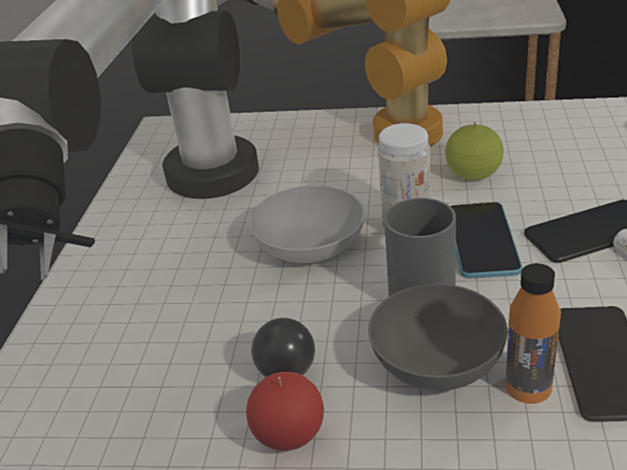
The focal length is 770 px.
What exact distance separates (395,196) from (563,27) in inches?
54.17

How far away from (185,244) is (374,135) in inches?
14.24

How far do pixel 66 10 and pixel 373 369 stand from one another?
49.2cm

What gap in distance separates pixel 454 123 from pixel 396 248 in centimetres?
48.1

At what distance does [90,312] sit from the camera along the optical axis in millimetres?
944

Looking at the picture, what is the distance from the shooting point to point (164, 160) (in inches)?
45.96

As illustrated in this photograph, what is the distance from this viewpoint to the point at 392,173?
0.946m

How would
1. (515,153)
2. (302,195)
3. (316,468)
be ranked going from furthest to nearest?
(515,153) → (302,195) → (316,468)

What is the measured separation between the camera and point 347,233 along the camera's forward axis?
1.007m

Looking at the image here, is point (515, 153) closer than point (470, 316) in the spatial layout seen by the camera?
No

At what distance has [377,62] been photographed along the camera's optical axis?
1.139 m

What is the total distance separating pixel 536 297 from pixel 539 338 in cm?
4.2

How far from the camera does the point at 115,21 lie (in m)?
0.846

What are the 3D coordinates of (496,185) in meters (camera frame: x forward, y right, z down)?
(1.086, 0.259, -0.071)

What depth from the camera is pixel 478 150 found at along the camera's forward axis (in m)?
1.052

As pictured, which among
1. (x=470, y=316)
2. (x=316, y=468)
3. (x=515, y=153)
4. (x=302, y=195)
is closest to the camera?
(x=316, y=468)

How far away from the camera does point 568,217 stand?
3.248ft

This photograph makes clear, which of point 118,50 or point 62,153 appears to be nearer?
point 62,153

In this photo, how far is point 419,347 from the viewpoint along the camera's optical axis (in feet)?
2.726

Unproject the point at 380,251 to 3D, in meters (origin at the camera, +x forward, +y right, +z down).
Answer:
(0.986, 0.085, 0.021)

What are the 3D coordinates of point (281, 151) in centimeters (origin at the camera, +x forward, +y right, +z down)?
(122.9, -5.1, -13.2)

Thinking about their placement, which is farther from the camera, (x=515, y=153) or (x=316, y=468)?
(x=515, y=153)

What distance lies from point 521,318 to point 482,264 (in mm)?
231
